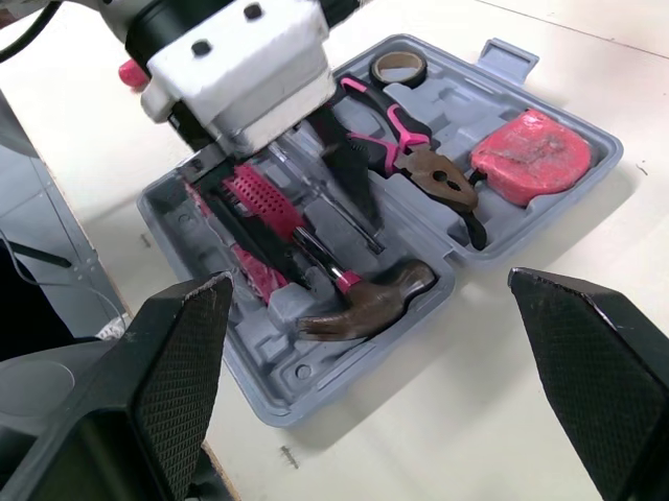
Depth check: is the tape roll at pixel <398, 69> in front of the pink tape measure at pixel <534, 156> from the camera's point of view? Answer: no
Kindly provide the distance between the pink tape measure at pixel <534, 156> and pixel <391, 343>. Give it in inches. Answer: 5.5 inches
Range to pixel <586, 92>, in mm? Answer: 296 millimetres
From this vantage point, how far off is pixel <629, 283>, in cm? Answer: 21.2 centimetres
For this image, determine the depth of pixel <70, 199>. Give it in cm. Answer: 33.0 centimetres
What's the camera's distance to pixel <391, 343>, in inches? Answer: 7.7 inches
